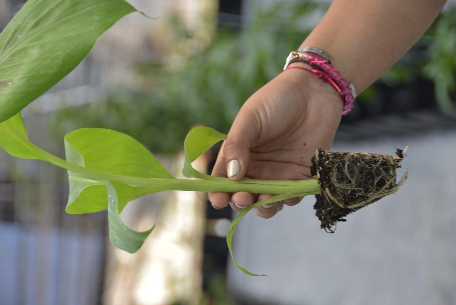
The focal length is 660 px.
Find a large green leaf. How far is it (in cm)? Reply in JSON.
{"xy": [106, 161], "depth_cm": 49.6}
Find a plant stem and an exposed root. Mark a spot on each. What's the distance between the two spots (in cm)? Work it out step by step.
Plant stem: at (185, 184), depth: about 47.0 cm
Exposed root: at (352, 182), depth: about 45.9 cm
Gap in the image plane: about 11.7 cm
Depth gap = 47.0 - 45.9 = 1.1 cm
Total distance = sqrt(gap in the image plane^2 + depth gap^2) = sqrt(11.7^2 + 1.1^2) = 11.8 cm
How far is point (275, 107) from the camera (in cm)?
51.5
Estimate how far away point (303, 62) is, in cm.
54.1
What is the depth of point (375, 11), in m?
0.529
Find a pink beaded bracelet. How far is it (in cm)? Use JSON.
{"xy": [325, 75], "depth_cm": 53.4}
